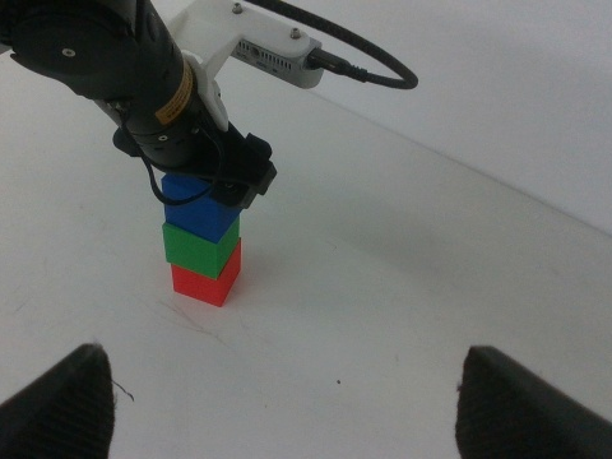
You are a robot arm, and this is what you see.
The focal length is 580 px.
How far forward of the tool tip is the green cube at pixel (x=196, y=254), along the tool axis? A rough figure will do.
That'd be 14 in.
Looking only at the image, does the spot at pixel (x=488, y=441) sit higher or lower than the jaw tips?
The spot at pixel (x=488, y=441) is lower in the image.
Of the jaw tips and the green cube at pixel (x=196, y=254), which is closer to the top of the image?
The green cube at pixel (x=196, y=254) is nearer the top of the image than the jaw tips.
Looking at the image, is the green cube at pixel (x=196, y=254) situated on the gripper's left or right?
Pretty sure it's left.
